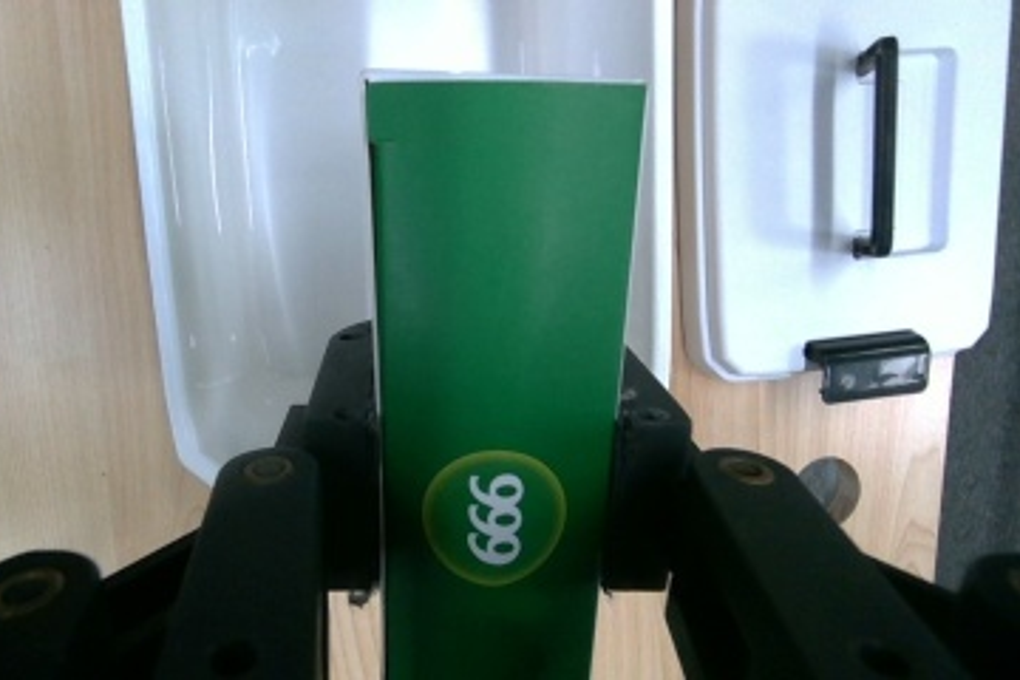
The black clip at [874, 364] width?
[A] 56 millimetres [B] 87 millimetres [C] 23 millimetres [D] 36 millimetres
D
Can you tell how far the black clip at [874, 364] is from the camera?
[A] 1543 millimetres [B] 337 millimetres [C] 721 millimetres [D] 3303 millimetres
B
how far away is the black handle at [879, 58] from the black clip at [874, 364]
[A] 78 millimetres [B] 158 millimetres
B
